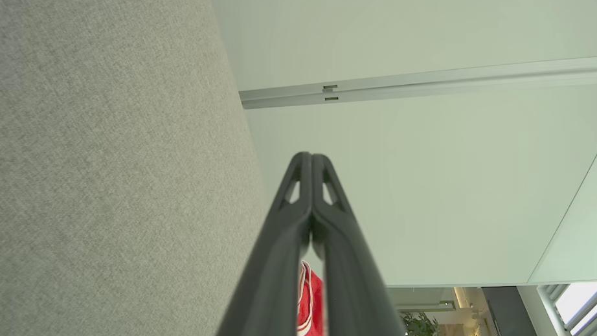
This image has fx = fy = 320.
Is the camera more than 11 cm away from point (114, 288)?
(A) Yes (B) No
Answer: (A) Yes
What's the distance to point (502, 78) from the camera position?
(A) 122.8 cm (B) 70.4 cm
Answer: (B) 70.4 cm
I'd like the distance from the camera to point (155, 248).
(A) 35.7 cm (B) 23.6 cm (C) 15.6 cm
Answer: (B) 23.6 cm
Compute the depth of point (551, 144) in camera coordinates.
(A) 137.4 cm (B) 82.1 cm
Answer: (B) 82.1 cm
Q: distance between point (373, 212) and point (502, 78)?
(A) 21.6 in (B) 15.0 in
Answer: (A) 21.6 in
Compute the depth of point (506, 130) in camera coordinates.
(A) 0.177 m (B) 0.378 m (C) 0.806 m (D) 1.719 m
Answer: (C) 0.806 m
